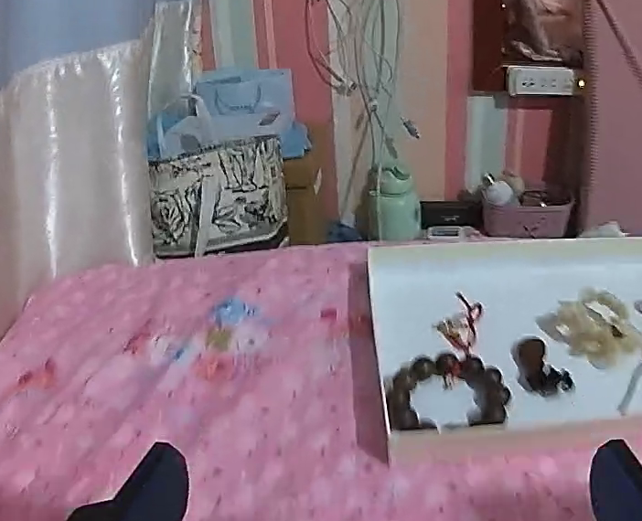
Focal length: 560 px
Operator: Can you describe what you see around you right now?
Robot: I'm looking across a bed with a pink patterned cover, where a shallow white-lined box holds a dark beaded bracelet and a few other small trinkets. Behind it are a black-and-white patterned bag, a light blue bag, a green container and a pink basket, against a striped wall with cables hanging down. The dark tips of my gripper show at the bottom of the view.
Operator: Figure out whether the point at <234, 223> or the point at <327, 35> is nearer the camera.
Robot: point at <234, 223>
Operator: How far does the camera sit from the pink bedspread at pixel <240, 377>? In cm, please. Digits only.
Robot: 44.5
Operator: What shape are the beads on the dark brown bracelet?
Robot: Round
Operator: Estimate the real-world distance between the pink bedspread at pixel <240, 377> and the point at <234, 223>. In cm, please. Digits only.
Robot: 41.1
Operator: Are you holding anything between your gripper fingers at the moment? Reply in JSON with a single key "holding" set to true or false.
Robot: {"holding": false}
